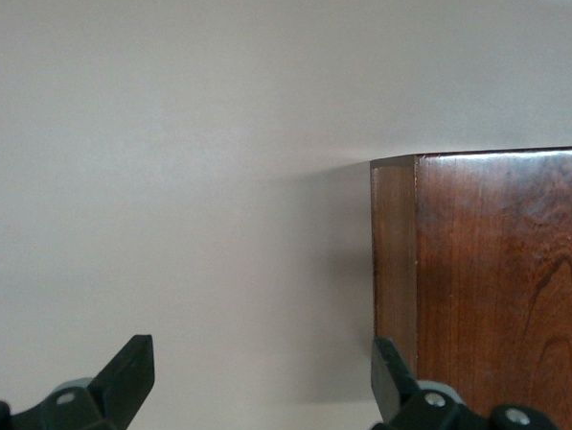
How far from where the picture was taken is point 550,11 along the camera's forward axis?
1.853ft

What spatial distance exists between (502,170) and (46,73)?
0.65 metres

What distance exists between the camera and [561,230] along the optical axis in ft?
1.27

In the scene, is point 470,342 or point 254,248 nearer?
point 470,342

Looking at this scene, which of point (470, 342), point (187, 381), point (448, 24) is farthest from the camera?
point (187, 381)

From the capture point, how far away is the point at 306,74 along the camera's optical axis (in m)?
0.58

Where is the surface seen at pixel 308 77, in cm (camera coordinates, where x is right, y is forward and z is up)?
(3.6, 57.6, 21.3)

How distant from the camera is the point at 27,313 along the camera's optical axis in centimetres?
61.7

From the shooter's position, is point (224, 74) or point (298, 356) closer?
point (224, 74)

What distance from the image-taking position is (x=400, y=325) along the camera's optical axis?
46.0 cm

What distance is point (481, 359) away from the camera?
40.2 centimetres

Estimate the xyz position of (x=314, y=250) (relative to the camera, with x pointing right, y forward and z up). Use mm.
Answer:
(47, 605, -57)

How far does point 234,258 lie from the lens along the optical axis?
607 mm

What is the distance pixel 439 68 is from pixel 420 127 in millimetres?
93

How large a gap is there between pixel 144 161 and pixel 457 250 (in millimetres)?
470

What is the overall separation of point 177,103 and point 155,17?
0.13 metres

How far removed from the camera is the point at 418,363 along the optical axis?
0.40 meters

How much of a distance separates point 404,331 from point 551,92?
0.45 meters

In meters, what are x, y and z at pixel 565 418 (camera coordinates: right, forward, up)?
(0.310, 0.409, -0.226)

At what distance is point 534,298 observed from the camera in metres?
0.39

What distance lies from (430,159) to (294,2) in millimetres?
351

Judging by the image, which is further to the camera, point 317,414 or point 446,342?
point 317,414

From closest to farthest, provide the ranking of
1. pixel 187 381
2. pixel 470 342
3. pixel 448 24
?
pixel 470 342 → pixel 448 24 → pixel 187 381
